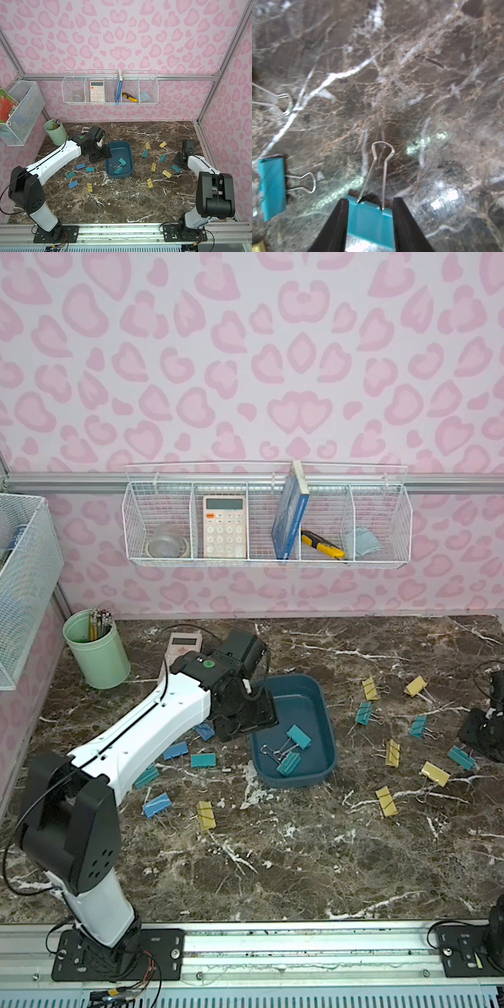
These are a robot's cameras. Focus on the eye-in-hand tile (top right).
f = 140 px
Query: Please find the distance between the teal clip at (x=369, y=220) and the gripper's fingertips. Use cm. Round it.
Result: 4 centimeters
